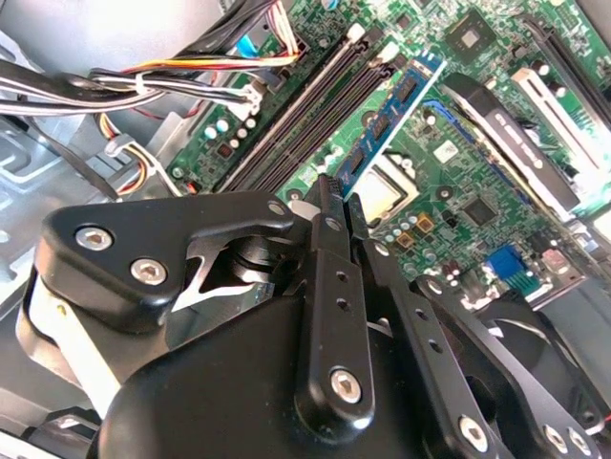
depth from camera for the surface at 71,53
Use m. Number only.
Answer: 0.252
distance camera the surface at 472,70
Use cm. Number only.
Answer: 22.5
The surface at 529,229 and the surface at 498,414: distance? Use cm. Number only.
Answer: 22.6
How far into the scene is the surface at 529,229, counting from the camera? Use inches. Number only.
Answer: 10.9
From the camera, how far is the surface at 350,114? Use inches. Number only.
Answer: 9.4
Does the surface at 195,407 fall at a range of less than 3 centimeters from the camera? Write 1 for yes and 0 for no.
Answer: 0
